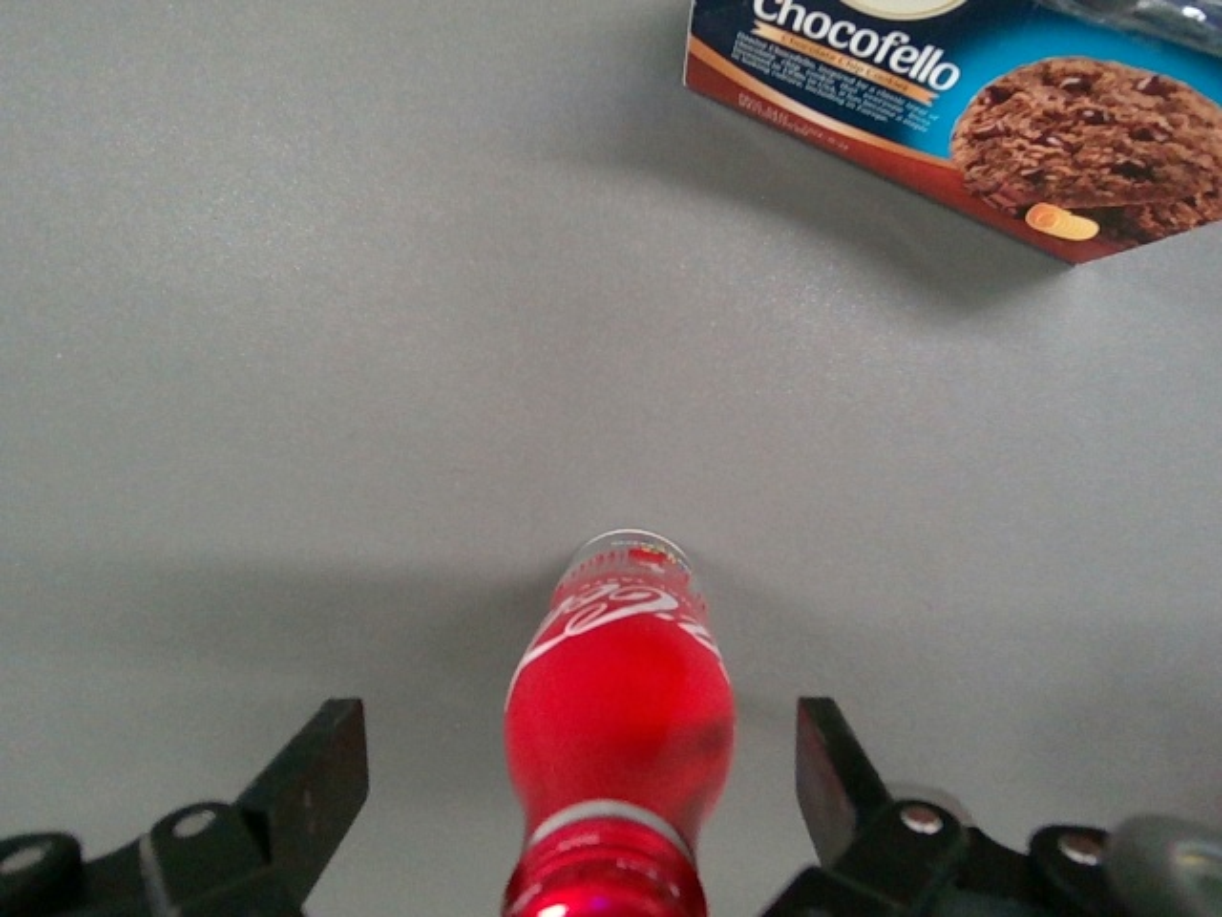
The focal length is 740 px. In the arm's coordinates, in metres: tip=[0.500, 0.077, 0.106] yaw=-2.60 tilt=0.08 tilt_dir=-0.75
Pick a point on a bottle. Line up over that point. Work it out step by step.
Bottle: pixel (621, 736)
Going straight down, the gripper lands at: (574, 712)
Offset right in the image ≈ 0.011 m
Offset up in the image ≈ 0.003 m
Image right, in the arm's axes = (cos(yaw), sin(yaw)) = (cos(-2.60), sin(-2.60)) = (-0.857, -0.516)
Image up, in the arm's axes = (-sin(yaw), cos(yaw)) = (0.516, -0.857)
Move = offset right × image right + offset up × image up = 0.011 × (-0.857, -0.516) + 0.003 × (0.516, -0.857) = (-0.008, -0.008) m
Target = tip + move = (0.500, 0.077) + (-0.008, -0.008) = (0.492, 0.069) m
Distance to move = √((-0.008)² + (-0.008)²) = 0.011 m
Lined up to begin with (within 0.02 m)? 0.011 < 0.02, so yes
